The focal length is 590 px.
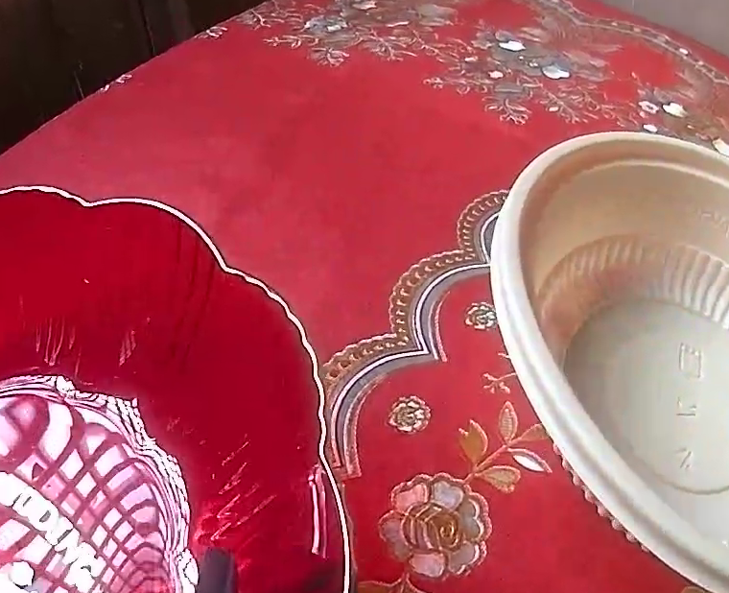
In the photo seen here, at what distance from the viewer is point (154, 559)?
4.96 inches

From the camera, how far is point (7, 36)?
0.412 m

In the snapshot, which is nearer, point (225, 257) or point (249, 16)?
point (225, 257)

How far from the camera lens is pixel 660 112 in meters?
0.292

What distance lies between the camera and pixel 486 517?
0.140 m

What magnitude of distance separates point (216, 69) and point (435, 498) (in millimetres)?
255

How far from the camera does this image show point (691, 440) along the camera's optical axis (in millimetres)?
156

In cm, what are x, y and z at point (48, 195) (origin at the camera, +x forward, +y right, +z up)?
(14.7, -8.6, 3.2)

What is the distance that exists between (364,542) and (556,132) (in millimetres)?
209

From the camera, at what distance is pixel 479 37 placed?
337 mm

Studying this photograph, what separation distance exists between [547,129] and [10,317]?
23.7 cm

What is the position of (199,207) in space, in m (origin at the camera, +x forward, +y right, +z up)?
(0.219, -0.061, 0.035)

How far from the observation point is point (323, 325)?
18.1cm

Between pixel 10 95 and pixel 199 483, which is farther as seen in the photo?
pixel 10 95

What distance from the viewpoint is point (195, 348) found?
13.9 cm

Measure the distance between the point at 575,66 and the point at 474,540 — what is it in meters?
0.290

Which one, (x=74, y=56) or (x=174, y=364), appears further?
(x=74, y=56)

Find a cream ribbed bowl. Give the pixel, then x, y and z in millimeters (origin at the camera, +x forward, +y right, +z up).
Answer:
[712, 378], at (171, 116, -21)
